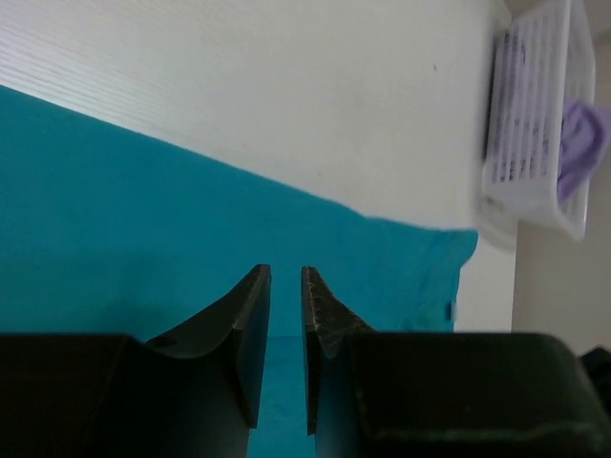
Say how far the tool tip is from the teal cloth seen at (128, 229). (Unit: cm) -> 10.4 centimetres
